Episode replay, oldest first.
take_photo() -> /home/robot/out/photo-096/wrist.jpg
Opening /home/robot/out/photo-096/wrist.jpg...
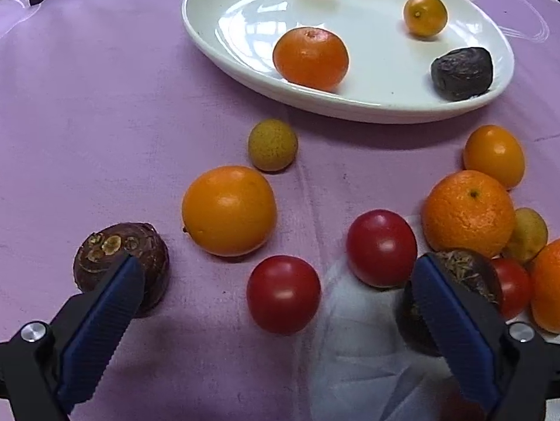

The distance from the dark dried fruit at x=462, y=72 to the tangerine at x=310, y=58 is 10.1 cm.
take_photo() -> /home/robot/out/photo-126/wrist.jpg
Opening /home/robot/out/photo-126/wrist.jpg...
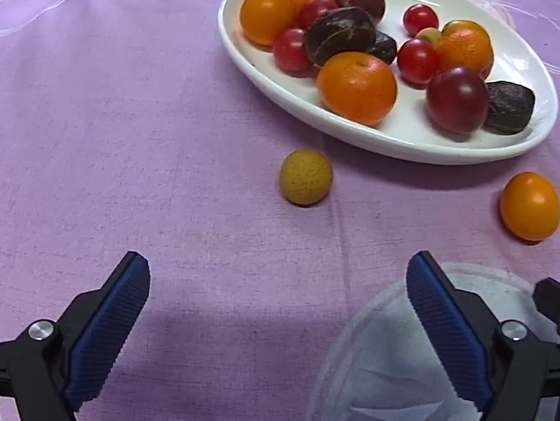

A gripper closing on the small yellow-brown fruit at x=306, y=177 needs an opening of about 2.5 cm.
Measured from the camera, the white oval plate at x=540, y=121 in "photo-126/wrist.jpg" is 18.3 cm away.
